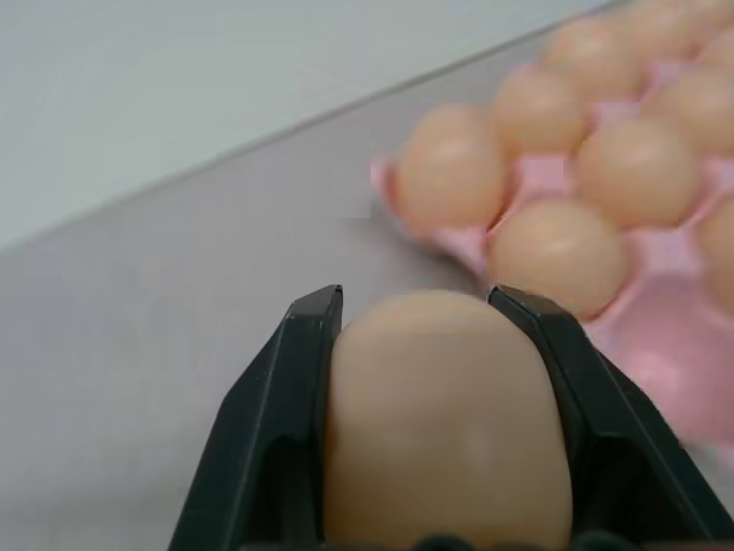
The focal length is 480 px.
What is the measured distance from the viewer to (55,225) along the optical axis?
0.186m

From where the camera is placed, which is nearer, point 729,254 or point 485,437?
point 485,437

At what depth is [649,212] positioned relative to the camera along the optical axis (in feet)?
0.486

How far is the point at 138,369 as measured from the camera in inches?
5.90

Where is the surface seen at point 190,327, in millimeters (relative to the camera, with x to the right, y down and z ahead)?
(-59, 18, 159)

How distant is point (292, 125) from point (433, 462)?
0.643 ft

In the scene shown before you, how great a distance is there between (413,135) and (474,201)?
0.107ft

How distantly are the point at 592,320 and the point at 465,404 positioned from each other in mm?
92

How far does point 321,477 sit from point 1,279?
0.167 m

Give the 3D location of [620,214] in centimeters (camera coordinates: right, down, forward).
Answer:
(8.0, -1.9, 14.8)

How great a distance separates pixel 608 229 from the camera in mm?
147

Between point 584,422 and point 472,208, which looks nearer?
point 584,422

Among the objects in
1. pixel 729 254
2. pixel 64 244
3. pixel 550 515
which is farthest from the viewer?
pixel 64 244

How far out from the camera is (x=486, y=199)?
0.154 metres

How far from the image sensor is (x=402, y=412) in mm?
66

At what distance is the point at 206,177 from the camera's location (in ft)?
0.672

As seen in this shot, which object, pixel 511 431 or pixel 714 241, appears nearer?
pixel 511 431

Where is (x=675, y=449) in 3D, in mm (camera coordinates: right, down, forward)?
(40, 23, 60)

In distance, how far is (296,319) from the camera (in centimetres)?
7.9

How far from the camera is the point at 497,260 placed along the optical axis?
135 mm

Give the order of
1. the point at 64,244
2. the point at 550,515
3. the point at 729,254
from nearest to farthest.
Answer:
1. the point at 550,515
2. the point at 729,254
3. the point at 64,244

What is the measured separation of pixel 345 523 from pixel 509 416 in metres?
0.027

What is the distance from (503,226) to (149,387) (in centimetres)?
12.0
